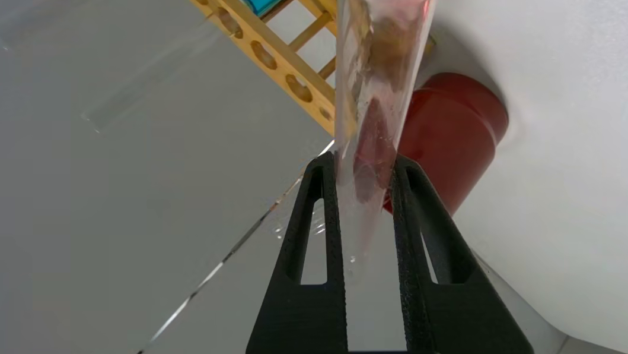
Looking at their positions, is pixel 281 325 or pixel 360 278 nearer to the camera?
pixel 281 325

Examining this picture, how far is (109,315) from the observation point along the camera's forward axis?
1.312 feet

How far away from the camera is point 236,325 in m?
0.424

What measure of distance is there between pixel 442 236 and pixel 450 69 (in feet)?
0.673

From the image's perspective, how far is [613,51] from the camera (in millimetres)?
178

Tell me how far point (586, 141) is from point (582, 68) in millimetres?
56

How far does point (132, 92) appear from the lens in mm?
424

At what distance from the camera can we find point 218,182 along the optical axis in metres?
0.432

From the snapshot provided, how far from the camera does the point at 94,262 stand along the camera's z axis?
0.402 m

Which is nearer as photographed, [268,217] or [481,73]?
[481,73]

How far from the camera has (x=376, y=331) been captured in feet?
1.483

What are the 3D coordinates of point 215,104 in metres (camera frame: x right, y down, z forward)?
(-0.111, -0.082, 0.440)

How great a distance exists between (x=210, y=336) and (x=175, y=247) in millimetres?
103

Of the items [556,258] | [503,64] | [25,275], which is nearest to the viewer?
[503,64]

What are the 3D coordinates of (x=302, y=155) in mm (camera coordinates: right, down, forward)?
(-13, -25, 453)

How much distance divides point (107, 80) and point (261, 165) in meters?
0.187

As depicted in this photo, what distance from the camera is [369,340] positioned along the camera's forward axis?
0.450 metres

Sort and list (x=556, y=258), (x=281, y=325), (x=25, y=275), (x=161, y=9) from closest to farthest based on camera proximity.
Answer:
1. (x=281, y=325)
2. (x=556, y=258)
3. (x=25, y=275)
4. (x=161, y=9)

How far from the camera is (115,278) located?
1.327 feet

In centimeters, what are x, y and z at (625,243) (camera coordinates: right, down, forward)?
(23.3, 4.9, 27.2)

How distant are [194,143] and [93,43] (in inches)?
5.92

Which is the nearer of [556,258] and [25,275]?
[556,258]

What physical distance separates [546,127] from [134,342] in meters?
0.426
